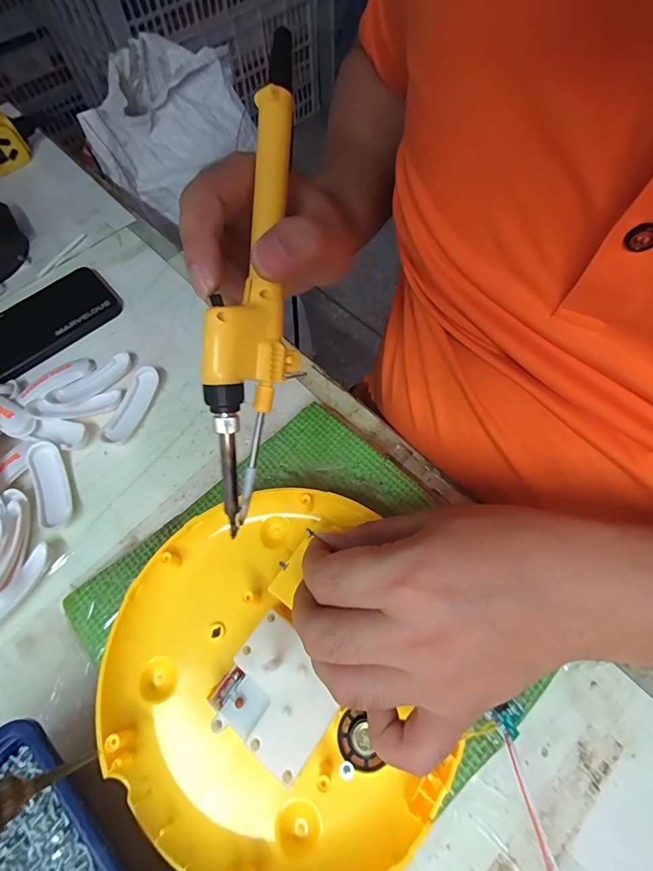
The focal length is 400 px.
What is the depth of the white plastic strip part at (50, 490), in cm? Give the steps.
Opposite edges: (42, 441), (59, 527)
Real size across the view ~ 6.5 cm
Size in the image = sqrt((59 - 42)**2 + (527 - 441)**2) = 88 px
Distance = focal length * real size / size in the image = 400 * 6.5 / 88 = 29.5 cm
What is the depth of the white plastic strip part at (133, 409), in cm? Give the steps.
Opposite edges: (155, 368), (111, 444)
Real size across the view ~ 7.1 cm
Size in the image = sqrt((155 - 111)**2 + (444 - 368)**2) = 88 px
Distance = focal length * real size / size in the image = 400 * 7.1 / 88 = 32.3 cm
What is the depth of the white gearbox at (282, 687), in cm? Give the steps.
Opposite edges: (293, 628), (215, 733)
Real size across the view ~ 6.8 cm
Size in the image = sqrt((293 - 215)**2 + (733 - 628)**2) = 131 px
Distance = focal length * real size / size in the image = 400 * 6.8 / 131 = 20.8 cm
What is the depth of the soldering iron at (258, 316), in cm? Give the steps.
Opposite edges: (284, 27), (233, 537)
Real size across the view ~ 24.4 cm
Size in the image = sqrt((284 - 233)**2 + (537 - 27)**2) = 513 px
Distance = focal length * real size / size in the image = 400 * 24.4 / 513 = 19.0 cm
